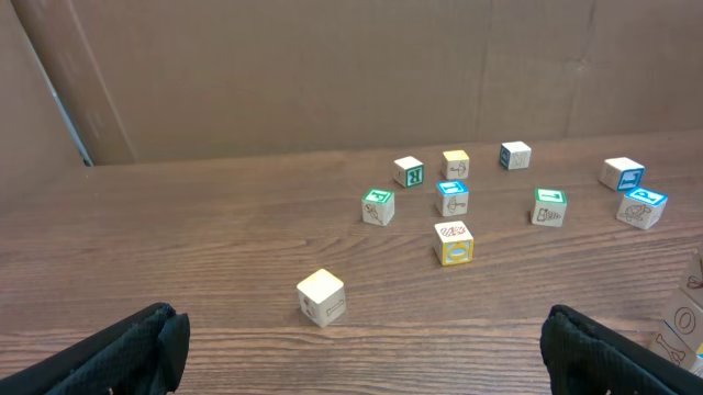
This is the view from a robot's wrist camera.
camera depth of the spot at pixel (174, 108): 0.634 m
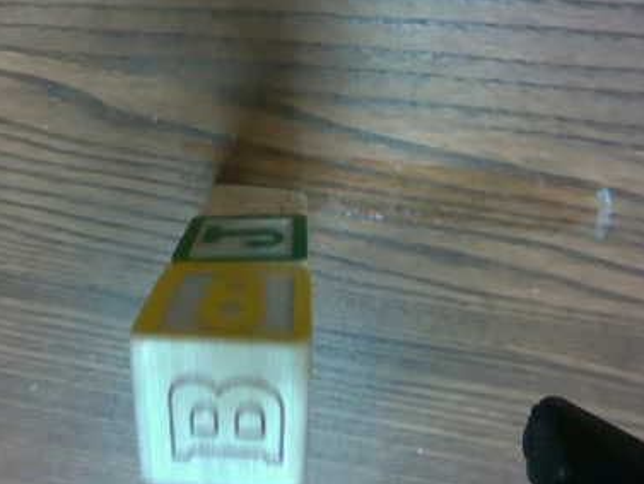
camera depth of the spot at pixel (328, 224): 0.175 m
